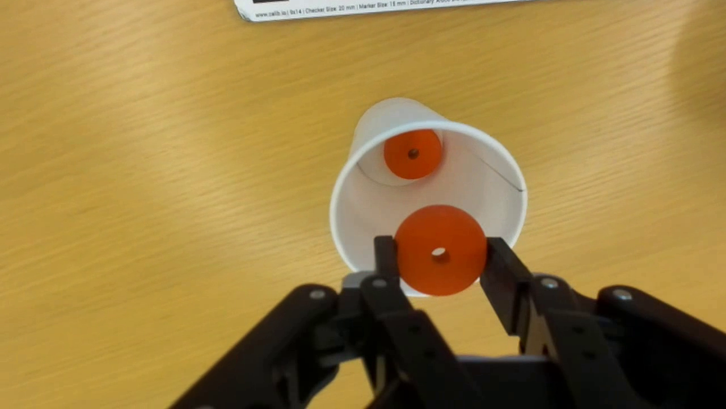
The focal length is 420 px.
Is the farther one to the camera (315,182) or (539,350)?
(315,182)

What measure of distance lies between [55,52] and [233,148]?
0.113m

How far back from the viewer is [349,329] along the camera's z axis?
0.117m

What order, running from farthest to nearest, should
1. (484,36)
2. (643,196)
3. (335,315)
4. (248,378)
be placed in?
1. (643,196)
2. (484,36)
3. (335,315)
4. (248,378)

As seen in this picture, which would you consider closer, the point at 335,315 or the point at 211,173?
the point at 335,315

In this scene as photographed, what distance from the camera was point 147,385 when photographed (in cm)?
38.0

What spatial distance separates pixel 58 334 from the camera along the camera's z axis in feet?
1.131

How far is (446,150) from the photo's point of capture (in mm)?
278

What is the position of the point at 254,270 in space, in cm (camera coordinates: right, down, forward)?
(-8.7, 5.0, 32.7)

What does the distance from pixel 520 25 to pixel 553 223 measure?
5.90 inches

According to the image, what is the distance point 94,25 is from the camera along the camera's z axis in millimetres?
240

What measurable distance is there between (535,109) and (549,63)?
3.0 cm

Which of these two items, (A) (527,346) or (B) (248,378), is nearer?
(B) (248,378)

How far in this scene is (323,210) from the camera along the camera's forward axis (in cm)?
30.5

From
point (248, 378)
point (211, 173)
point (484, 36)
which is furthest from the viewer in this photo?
point (211, 173)

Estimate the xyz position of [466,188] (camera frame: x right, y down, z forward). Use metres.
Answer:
(0.058, -0.010, 0.237)

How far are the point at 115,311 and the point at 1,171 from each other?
13.0cm

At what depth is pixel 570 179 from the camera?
0.304 meters

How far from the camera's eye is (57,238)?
0.303 meters

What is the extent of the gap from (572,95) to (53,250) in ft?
1.258

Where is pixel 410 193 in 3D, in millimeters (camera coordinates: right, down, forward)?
(31, -9, 282)

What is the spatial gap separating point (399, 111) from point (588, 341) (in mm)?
145

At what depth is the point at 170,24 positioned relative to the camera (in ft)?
0.791
